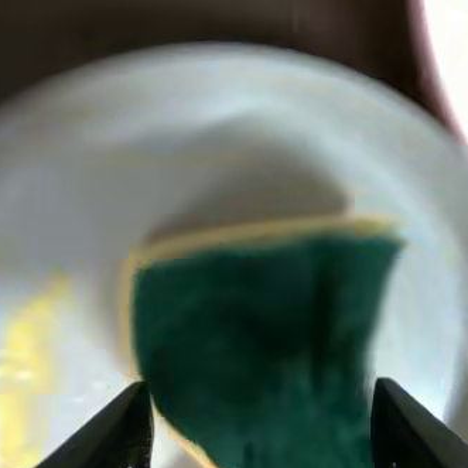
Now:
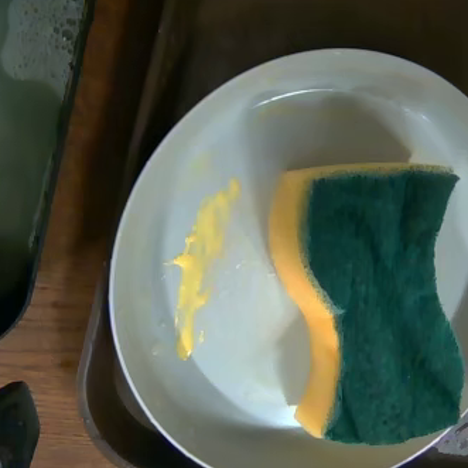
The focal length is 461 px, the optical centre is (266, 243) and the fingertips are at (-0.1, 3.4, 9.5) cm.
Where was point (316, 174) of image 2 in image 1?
[152, 258]
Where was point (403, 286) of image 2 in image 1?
[331, 416]
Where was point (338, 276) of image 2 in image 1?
[211, 423]
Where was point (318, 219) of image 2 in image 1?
[155, 339]
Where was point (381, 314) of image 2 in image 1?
out of view
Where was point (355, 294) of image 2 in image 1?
[248, 446]
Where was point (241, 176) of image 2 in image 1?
[71, 261]
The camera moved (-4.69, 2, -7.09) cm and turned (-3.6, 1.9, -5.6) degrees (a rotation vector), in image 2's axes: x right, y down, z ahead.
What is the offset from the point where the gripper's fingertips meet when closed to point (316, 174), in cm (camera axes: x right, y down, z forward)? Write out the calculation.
Same point in image 1: (152, 258)
Lens distortion: small
Corrected for the turn = (152, 258) rotated by (3.6, -1.9, 5.6) degrees = (136, 217)
Shift in x = 136 - 316 = -180 px
Pixels from centre = 136 - 266 = -130 px
Depth = (focal length * move right - pixels from centre * move ahead) / shift = (461 * (-4.69) - (-130) * (-7.09)) / (-180) = (-2162.09 - 921.7) / (-180) = -3083.79 / (-180) = 17.1 cm
Right of the camera = (x - centre x) * depth / focal length = (316 - 266) * 17.1 / 461 = 1.9 cm
Down from the camera = (y - centre y) * depth / focal length = (174 - 243) * 17.1 / 461 = -2.6 cm
Offset = (right, down, depth) - fingertips = (1.9, -2.6, 17.1) - (-0.1, 3.4, 9.5) = (2.0, -6.0, 7.6) cm
Between the fingers? no
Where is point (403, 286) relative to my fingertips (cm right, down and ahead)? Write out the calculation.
Same point in image 1: (331, 416)
Lens distortion: small
Corrected for the turn = (331, 416) rotated by (3.6, -1.9, 5.6) degrees = (299, 388)
Shift in x = 299 - 403 = -104 px
Pixels from centre = 299 - 266 = 33 px
Depth = (focal length * move right - pixels from centre * move ahead) / shift = (461 * (-4.69) - 33 * (-7.09)) / (-104) = (-2162.09 - (-233.97)) / (-104) = -1928.12 / (-104) = 18.5 cm
Right of the camera = (x - centre x) * depth / focal length = (403 - 266) * 18.5 / 461 = 5.5 cm
Down from the camera = (y - centre y) * depth / focal length = (286 - 243) * 18.5 / 461 = 1.7 cm
Offset = (right, down, depth) - fingertips = (5.5, 1.7, 18.5) - (-0.1, 3.4, 9.5) = (5.6, -1.7, 9.0) cm
Between the fingers? no
